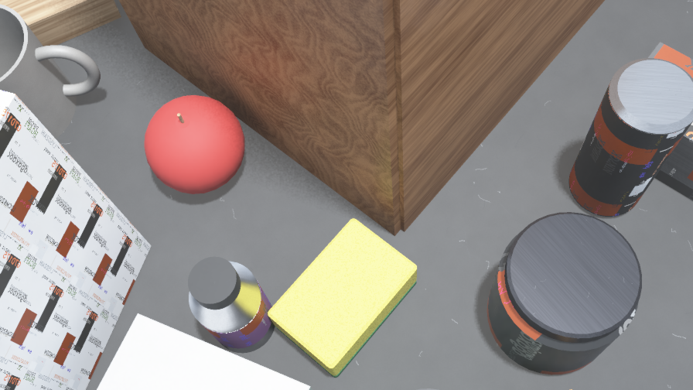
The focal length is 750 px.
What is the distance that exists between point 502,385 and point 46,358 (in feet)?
0.981

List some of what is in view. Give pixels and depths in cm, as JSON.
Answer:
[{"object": "bottle", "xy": [230, 304], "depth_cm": 46.1}, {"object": "mug", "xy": [41, 73], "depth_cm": 57.4}, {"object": "can", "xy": [632, 135], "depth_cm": 44.8}, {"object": "sponge", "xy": [344, 296], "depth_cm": 51.0}]

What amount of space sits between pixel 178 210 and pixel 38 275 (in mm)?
159

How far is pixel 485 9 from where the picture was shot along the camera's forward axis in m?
0.412

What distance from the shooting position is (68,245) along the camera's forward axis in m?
0.461

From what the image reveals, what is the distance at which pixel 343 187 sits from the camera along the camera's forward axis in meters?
0.560

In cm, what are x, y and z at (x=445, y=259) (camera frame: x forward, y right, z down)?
(55.2, 7.3, 4.8)

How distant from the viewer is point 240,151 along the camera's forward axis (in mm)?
561

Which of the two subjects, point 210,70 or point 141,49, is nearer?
point 210,70

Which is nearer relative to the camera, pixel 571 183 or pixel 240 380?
pixel 240 380

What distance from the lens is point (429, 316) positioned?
0.535 metres

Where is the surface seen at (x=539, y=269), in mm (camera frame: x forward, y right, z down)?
(443, 114, 44)

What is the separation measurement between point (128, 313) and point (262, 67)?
0.699ft

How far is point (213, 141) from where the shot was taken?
21.17 inches

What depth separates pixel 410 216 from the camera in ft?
1.802

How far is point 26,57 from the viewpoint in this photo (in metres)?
0.553

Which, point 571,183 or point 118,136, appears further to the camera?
point 118,136
